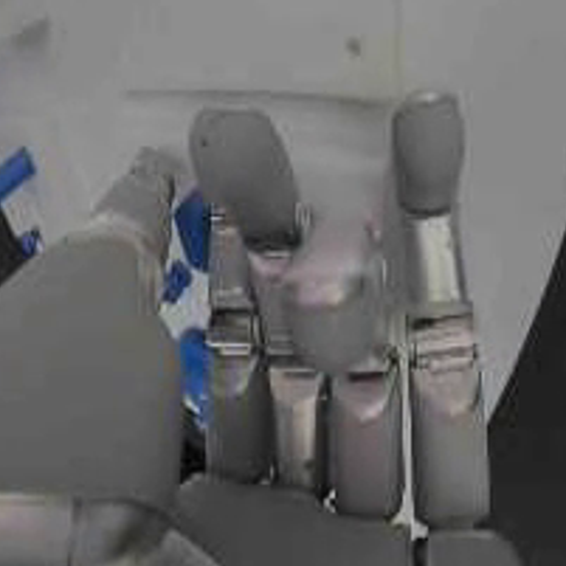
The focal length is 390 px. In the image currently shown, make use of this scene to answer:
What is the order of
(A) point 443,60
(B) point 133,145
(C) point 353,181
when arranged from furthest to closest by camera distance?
(B) point 133,145, (C) point 353,181, (A) point 443,60

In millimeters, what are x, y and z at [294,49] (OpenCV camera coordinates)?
(4, -50, 97)

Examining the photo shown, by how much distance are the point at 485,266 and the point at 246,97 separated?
3.28 inches

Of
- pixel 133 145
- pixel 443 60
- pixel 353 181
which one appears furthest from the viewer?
pixel 133 145

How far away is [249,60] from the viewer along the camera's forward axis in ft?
0.343

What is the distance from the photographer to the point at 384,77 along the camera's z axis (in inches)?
3.59

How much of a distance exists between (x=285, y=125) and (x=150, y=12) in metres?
0.054

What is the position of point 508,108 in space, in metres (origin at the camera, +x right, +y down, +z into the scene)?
(0.056, -0.032, 0.084)

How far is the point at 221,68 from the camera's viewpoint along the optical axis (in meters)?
0.110

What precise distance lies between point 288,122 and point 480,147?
5.5 cm

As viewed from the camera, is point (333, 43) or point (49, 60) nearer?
point (333, 43)

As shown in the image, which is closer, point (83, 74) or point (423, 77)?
point (423, 77)

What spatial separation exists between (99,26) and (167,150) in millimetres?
48

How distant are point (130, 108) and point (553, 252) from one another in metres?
0.152

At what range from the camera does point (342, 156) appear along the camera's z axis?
11.1 cm

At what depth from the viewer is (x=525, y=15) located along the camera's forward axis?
0.070 metres

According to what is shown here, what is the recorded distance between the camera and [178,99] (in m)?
0.128

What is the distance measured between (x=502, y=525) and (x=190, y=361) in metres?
0.190

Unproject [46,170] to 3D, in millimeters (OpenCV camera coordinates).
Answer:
(-140, -54, 199)

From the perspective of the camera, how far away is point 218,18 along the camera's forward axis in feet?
0.332

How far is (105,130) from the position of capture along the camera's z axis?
0.509 feet

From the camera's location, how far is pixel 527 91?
7.9 cm

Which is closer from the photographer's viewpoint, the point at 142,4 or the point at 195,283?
the point at 142,4
